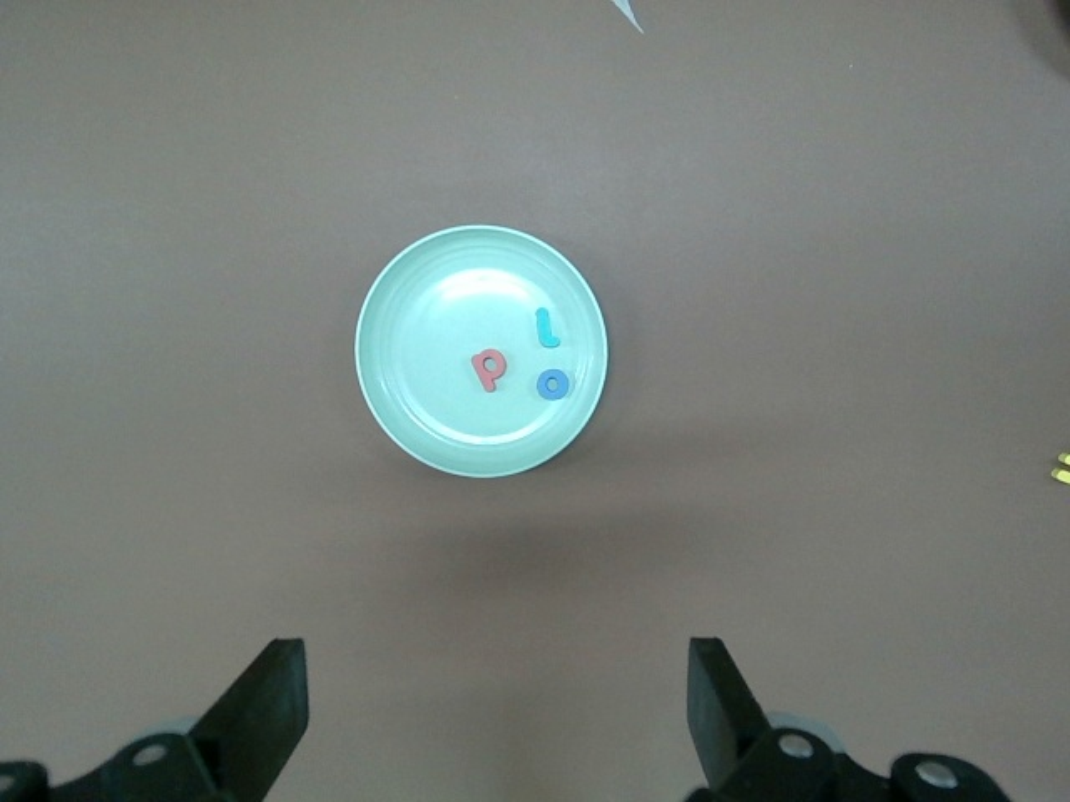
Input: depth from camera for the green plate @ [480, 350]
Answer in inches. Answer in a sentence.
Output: From the viewpoint of this photo, the green plate @ [480, 350] is 20.7in away.
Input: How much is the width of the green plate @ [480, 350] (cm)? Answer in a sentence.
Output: The estimated width of the green plate @ [480, 350] is 19.7cm.
